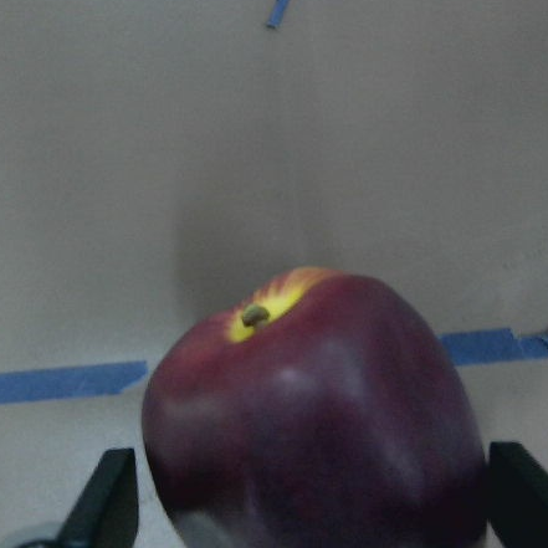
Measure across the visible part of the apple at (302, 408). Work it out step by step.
Actual size: about 8.6 cm
Opposite edges: (143, 408), (471, 408)
Apparent size = 471 - 143 = 328 px
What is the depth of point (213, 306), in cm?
17.8
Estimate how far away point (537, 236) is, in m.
0.168
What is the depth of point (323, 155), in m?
0.171
